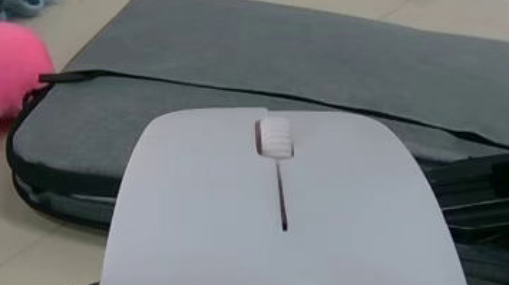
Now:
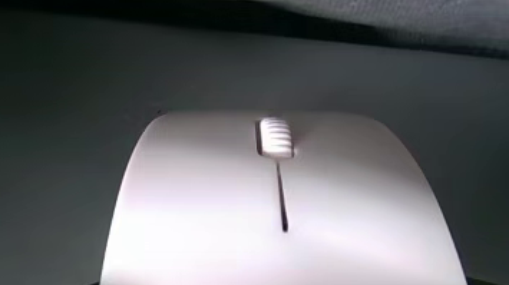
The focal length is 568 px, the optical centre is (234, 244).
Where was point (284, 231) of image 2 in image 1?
moved
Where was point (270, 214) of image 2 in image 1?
moved
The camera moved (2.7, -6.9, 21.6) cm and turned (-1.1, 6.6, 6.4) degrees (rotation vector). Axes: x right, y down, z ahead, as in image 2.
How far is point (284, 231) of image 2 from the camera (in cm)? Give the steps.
Match in image 1: it moved, so can't triangulate
Depth: about 8.9 cm
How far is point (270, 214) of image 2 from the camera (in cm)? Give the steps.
Match in image 1: it moved, so can't triangulate
Depth: about 9.0 cm
